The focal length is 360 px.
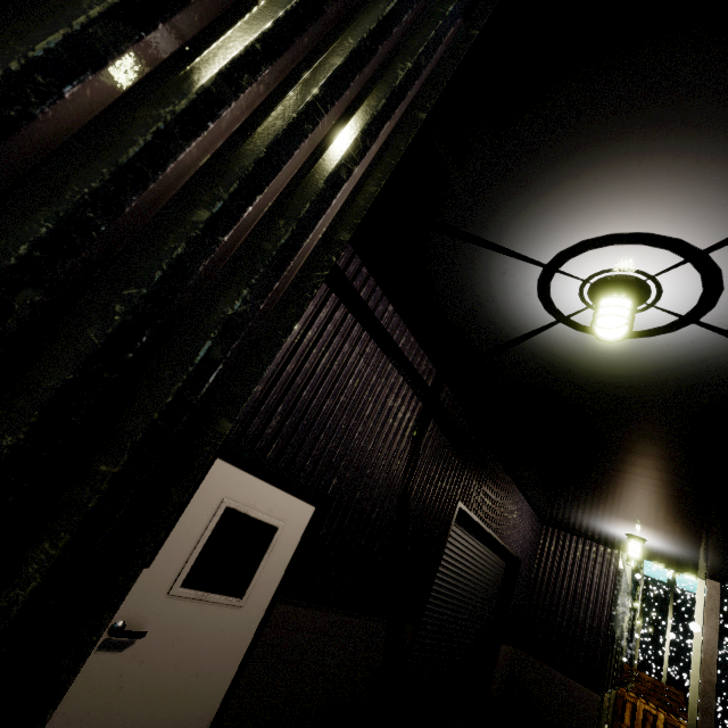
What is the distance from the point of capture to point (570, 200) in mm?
2545

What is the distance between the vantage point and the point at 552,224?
9.04 ft

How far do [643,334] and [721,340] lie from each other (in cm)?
51

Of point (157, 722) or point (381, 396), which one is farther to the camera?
point (381, 396)

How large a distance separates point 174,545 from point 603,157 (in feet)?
13.4

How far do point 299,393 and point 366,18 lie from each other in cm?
290

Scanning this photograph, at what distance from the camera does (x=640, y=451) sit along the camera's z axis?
5004 millimetres

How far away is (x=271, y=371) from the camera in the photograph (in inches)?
131

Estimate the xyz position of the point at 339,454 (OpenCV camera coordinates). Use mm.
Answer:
(-276, 1021, 4109)

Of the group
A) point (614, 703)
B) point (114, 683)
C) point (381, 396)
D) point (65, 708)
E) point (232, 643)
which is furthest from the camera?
point (614, 703)

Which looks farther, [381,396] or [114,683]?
[381,396]

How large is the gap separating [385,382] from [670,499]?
5.25 meters

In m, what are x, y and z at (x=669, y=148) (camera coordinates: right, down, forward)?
(1.73, -1.22, 2.06)

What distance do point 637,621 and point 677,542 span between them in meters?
26.1

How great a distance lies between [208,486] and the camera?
3.07 metres

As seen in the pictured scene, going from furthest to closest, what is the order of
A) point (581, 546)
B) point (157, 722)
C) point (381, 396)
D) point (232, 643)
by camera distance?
point (581, 546)
point (381, 396)
point (232, 643)
point (157, 722)

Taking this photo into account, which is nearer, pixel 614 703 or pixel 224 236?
pixel 224 236

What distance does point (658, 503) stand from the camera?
6.23m

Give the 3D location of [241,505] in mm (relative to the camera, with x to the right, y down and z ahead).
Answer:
(-1117, 1294, 3326)

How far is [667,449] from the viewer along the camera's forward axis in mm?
4699

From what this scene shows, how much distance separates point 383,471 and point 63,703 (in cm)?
338

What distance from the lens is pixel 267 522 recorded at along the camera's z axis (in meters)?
3.54

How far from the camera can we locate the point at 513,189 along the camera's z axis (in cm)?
265
